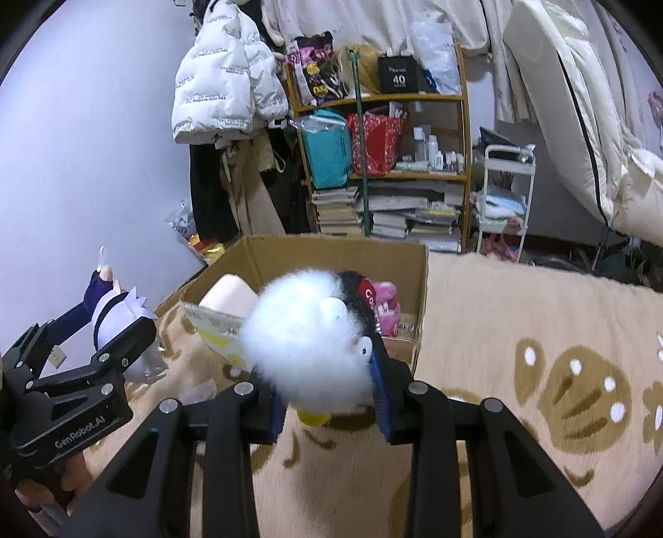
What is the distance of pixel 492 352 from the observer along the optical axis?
255mm

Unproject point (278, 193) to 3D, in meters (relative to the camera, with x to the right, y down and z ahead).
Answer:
(-0.247, -0.385, 1.149)

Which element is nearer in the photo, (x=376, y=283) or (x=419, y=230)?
(x=376, y=283)

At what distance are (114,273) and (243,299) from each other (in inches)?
40.36

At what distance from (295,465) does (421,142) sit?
1.100 meters

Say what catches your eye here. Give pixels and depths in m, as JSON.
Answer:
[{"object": "fluffy white plush", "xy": [307, 335], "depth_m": 0.085}, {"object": "beige patterned blanket", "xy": [518, 315], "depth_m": 0.291}]

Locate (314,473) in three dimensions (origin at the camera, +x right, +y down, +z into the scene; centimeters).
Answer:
(-1.5, 18.6, 18.6)

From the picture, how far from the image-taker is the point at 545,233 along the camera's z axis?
101.3cm

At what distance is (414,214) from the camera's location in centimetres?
102.6

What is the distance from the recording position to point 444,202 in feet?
3.277

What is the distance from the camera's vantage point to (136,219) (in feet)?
2.894

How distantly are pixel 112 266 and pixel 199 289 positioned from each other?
37.69 inches

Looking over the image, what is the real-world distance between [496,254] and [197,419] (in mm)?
1154

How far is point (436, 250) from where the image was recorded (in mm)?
1058

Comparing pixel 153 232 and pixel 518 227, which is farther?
pixel 153 232

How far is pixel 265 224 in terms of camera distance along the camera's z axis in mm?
1141

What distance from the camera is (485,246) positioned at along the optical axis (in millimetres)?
947

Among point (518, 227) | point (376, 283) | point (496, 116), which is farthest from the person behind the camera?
point (496, 116)
